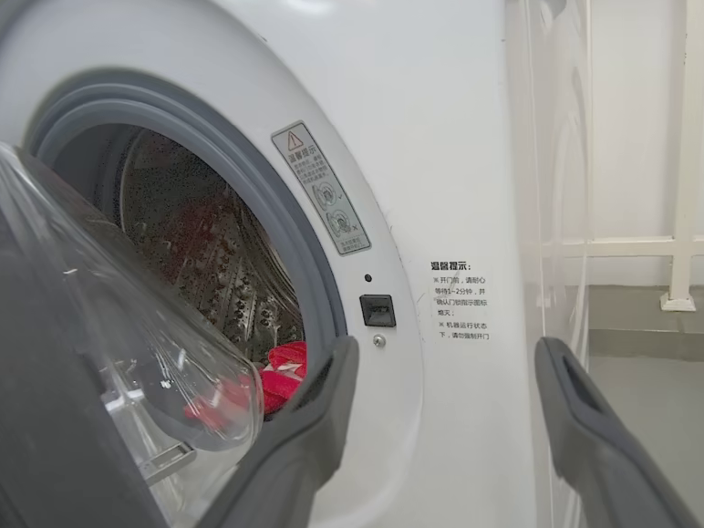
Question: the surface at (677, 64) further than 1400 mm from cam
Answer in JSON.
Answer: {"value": false}

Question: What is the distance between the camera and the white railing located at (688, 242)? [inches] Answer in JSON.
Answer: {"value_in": 35.8}

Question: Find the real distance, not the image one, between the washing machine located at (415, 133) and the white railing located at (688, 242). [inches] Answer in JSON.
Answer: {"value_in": 39.5}

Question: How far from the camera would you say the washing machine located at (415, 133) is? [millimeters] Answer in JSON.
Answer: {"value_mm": 218}

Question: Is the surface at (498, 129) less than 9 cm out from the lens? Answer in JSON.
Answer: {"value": false}

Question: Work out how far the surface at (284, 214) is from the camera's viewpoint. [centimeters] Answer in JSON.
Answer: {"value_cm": 29.8}

